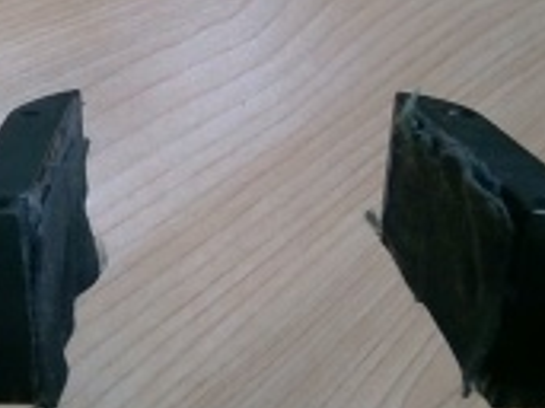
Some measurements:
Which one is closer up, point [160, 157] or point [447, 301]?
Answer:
Point [447, 301]
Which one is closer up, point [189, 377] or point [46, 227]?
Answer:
Point [46, 227]
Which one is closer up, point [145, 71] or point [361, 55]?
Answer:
Point [145, 71]
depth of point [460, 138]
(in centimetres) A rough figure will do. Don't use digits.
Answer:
Nine centimetres
